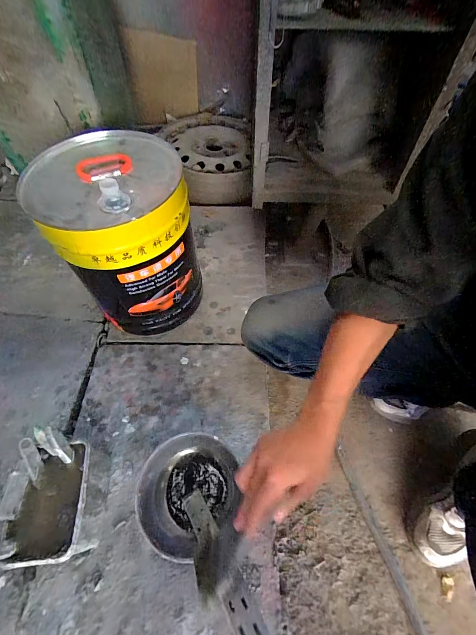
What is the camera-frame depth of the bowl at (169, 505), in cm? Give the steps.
Opposite edges: (187, 432), (187, 563)
Physical size across the view ≈ 22.4 cm
Size in pixels = 563 - 432 = 131 px
Focal length ≈ 290 px
Distance = focal length × physical size / size in pixels = 290 × 22.4 / 131 = 49.6 cm
